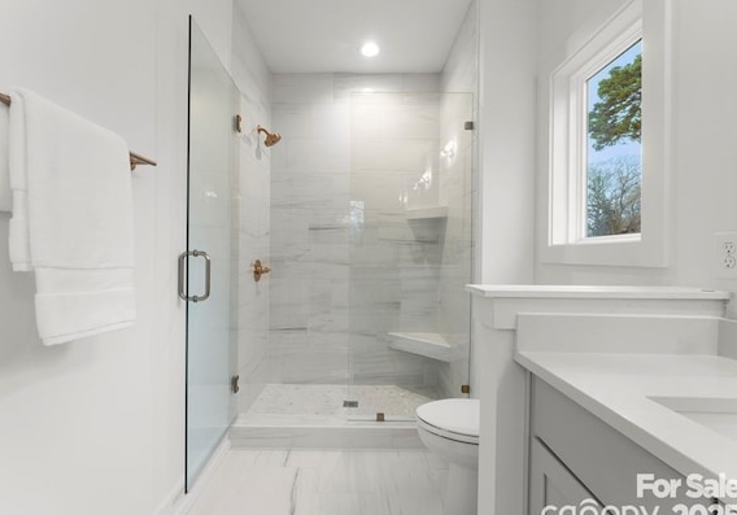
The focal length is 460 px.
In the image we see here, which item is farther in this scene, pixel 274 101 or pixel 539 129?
pixel 274 101

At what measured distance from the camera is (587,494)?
823 millimetres

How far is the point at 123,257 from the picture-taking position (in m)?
1.14

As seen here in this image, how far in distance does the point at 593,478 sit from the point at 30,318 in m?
1.19

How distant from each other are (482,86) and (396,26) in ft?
2.62

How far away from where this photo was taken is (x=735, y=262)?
1224 mm

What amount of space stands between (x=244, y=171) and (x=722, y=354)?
241 centimetres

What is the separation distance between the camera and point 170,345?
1768 mm

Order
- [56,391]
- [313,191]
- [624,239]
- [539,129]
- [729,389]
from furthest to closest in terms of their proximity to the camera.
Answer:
[313,191] → [539,129] → [624,239] → [56,391] → [729,389]

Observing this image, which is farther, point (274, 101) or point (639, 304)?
point (274, 101)

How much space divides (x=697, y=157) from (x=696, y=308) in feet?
1.57

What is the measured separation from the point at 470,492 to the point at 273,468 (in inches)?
39.6

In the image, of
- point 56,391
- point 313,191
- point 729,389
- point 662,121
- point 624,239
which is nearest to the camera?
point 729,389

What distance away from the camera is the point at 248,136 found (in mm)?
2850

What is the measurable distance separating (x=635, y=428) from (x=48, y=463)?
1.24 meters

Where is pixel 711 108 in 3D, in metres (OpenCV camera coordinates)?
(0.97, -0.42, 1.33)

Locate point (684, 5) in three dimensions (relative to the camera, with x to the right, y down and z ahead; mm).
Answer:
(972, -775, 1443)

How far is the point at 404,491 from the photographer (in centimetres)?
206

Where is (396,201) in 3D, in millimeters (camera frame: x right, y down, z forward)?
(162, -328, 2701)

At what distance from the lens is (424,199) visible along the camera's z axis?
8.90 feet

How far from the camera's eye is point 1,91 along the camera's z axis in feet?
3.01

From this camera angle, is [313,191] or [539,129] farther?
[313,191]

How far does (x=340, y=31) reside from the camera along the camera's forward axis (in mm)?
2936
